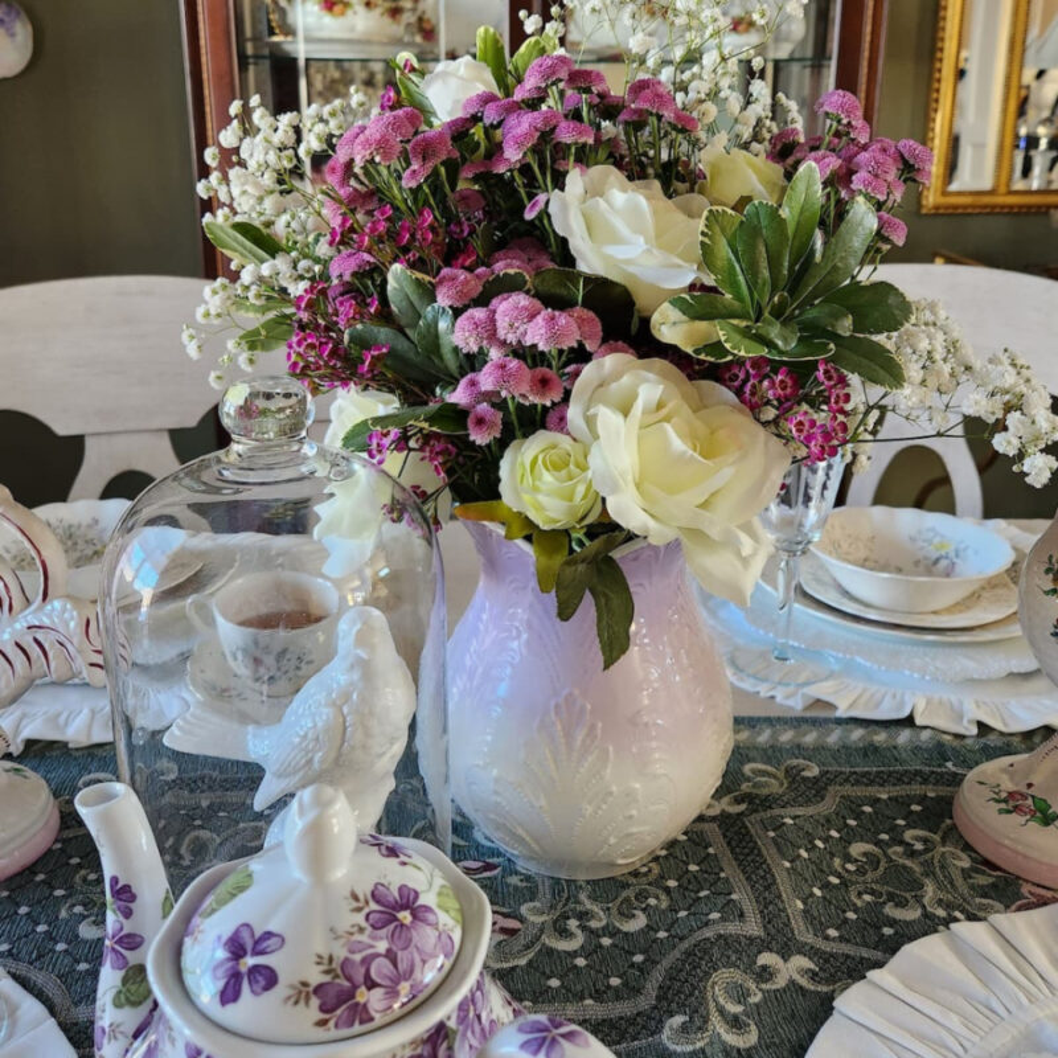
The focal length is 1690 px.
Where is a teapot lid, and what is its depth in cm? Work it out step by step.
Pixel: (320, 931)
Edge pixels: (185, 987), (445, 881)
Size in the image = √((445 - 185)² + (987 - 881)²) = 281 px
Actual size ≈ 12.0 cm
Distance = focal length · actual size / size in the image = 1690 · 12.0 / 281 = 72.2 cm
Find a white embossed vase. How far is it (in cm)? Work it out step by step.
Pixel: (583, 717)
Edge pixels: (525, 545), (612, 873)
Size in the image = √((612 - 525)² + (873 - 545)²) = 339 px
Actual size ≈ 20.0 cm
Distance = focal length · actual size / size in the image = 1690 · 20.0 / 339 = 99.7 cm
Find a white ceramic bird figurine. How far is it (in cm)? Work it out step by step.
Pixel: (325, 725)
Edge pixels: (175, 749), (413, 685)
Size in the image = √((413 - 175)² + (749 - 685)²) = 246 px
Actual size ≈ 13.5 cm
Distance = focal length · actual size / size in the image = 1690 · 13.5 / 246 = 92.7 cm
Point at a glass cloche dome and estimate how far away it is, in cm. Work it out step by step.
Pixel: (275, 639)
Edge pixels: (267, 381), (275, 837)
Size in the image = √((275 - 267)² + (837 - 381)²) = 456 px
Actual size ≈ 27.6 cm
Distance = focal length · actual size / size in the image = 1690 · 27.6 / 456 = 102.3 cm
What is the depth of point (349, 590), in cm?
102.8
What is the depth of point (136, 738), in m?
1.03
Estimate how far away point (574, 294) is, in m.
0.91
